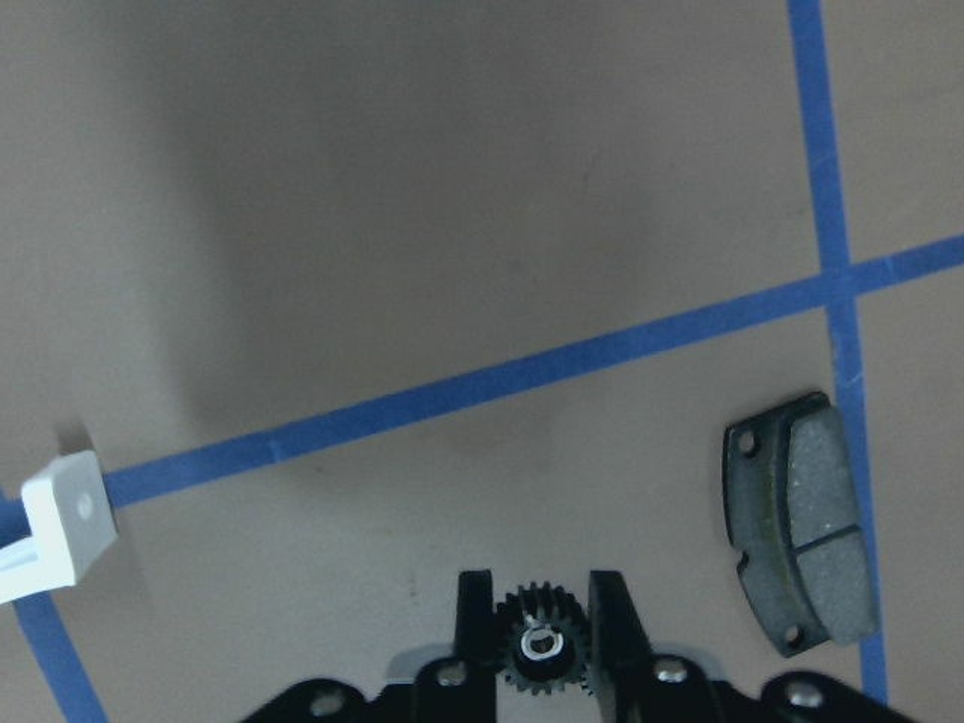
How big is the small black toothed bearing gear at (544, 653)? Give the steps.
Real size ≈ 2.2 cm
Endpoints: (540, 586), (548, 694)
Size in the image = √((548 − 540)² + (694 − 586)²) = 108 px
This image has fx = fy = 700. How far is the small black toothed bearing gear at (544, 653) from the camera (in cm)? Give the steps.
Depth = focal length × real size / size in the image = 700 × 2.2 / 108 = 14.3 cm
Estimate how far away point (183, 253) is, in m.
0.172
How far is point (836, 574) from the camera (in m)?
0.223
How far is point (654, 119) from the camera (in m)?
0.189
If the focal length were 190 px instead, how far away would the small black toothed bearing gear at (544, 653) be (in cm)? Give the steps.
Depth = focal length × real size / size in the image = 190 × 2.2 / 108 = 3.9 cm
